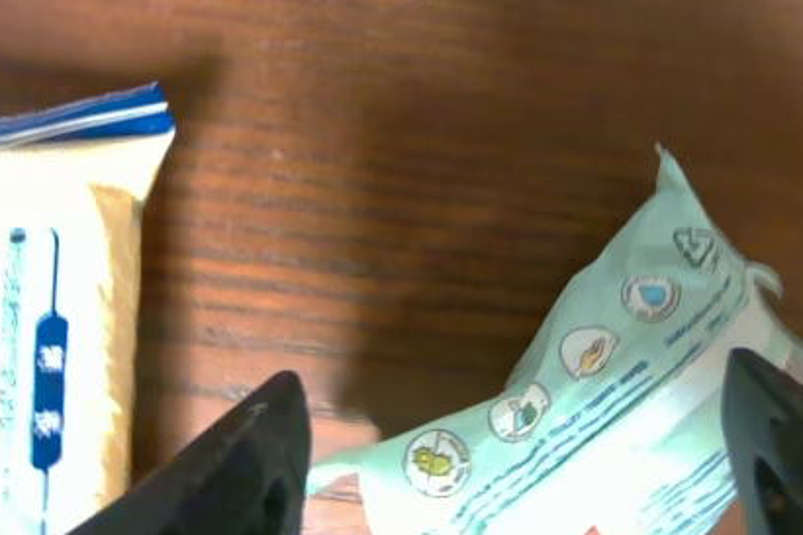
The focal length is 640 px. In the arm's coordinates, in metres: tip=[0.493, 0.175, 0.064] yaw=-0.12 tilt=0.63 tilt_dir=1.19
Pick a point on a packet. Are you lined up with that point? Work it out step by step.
Packet: at (8, 191)
Going straight down, the gripper lands at: (446, 369)
Error right in the picture ≈ -0.087 m
Error up in the picture ≈ 0.037 m
Picture right, in the arm's axes = (cos(yaw), sin(yaw)) = (cos(-0.12), sin(-0.12)) = (0.993, -0.120)
Picture up, in the arm's axes = (-sin(yaw), cos(yaw)) = (0.120, 0.993)
Move = error right × picture right + error up × picture up = -0.087 × (0.993, -0.120) + 0.037 × (0.120, 0.993) = (-0.082, 0.047) m
Target = tip + move = (0.493, 0.175) + (-0.082, 0.047) = (0.411, 0.222) m
Distance to move = √((-0.082)² + 0.047²) = 0.095 m
Lined up (within 0.02 m)? 0.095 ≥ 0.02, so no
